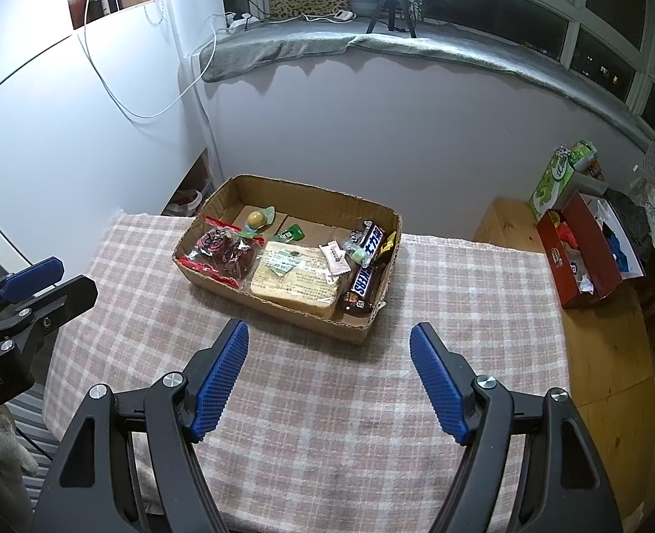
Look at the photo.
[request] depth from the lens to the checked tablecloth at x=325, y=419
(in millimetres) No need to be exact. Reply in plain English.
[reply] Depth: 263 mm.
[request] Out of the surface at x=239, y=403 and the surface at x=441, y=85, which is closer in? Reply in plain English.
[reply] That would be the surface at x=239, y=403.
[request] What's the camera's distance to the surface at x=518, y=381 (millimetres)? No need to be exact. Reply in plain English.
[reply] Estimated at 264 mm.
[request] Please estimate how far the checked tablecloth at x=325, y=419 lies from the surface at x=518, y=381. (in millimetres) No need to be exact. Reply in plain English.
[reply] The distance is about 238 mm.
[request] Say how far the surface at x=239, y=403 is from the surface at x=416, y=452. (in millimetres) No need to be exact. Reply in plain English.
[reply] 200 mm or so.
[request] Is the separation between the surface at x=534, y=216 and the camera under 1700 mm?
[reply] Yes.
